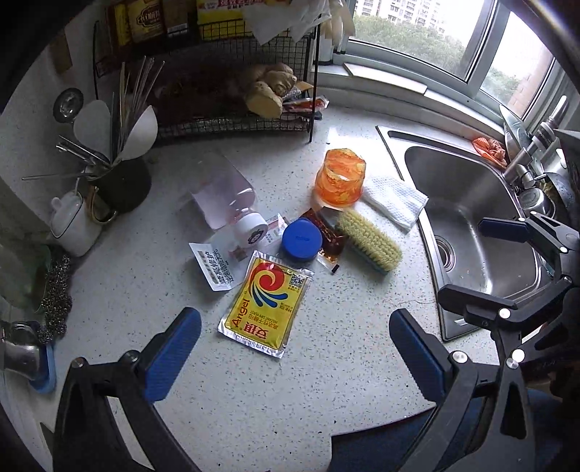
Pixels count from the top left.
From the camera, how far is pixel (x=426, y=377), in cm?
Approx. 6.4 centimeters.
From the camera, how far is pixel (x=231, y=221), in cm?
Approx. 22.7 centimeters.
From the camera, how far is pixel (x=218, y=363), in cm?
Approx. 19.3 centimeters.
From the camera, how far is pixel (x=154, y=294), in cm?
Approx. 21.7 centimeters.
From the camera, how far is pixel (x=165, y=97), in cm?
Approx. 28.3 centimeters.
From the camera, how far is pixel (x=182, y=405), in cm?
Approx. 16.6 centimeters.
